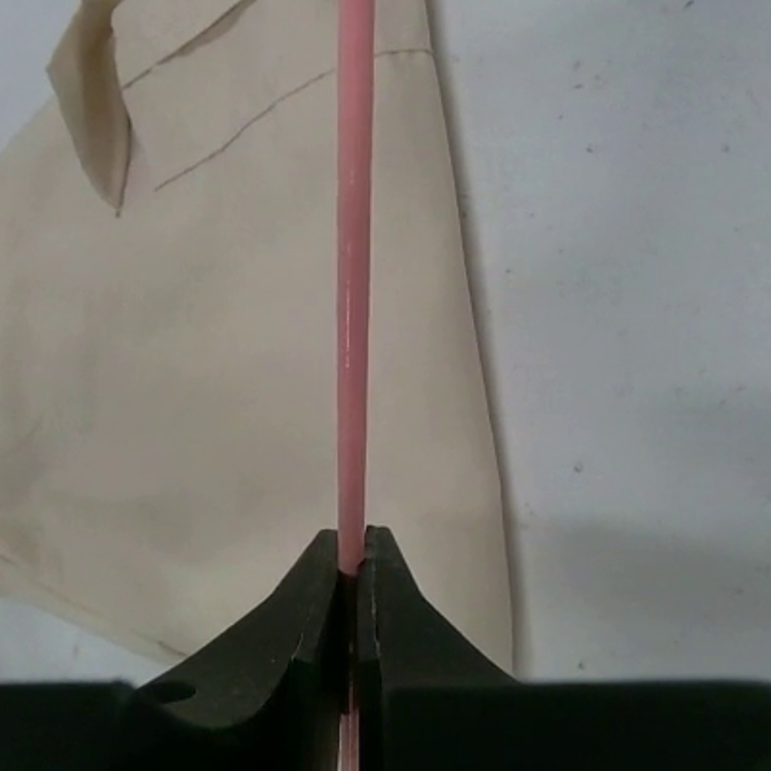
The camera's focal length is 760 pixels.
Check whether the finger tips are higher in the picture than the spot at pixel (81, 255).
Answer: No.
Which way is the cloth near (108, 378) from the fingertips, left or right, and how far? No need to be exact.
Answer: Roughly 121mm to the left for the cloth near (108, 378).
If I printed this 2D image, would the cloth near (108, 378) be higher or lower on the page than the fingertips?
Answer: In the 2D image, the cloth near (108, 378) appears higher than the fingertips.
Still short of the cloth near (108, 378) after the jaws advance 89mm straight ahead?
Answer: Yes
